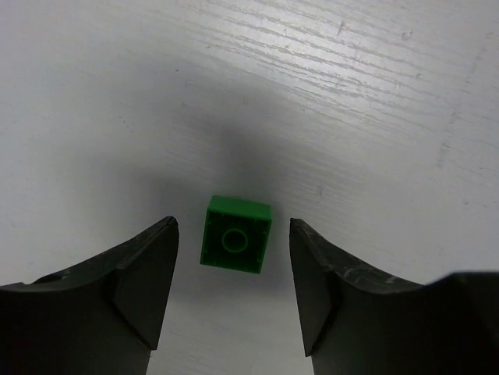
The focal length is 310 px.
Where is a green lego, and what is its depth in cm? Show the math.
Location: (238, 223)
Endpoints: (230, 268), (242, 199)
Size in the image = √((242 - 230)² + (268 - 199)²) = 70 px
Real size ≈ 3.6 cm
Depth = focal length · real size / size in the image = 310 · 3.6 / 70 = 15.9 cm
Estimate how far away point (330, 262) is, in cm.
8.8
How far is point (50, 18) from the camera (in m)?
0.144
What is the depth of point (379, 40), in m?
0.141
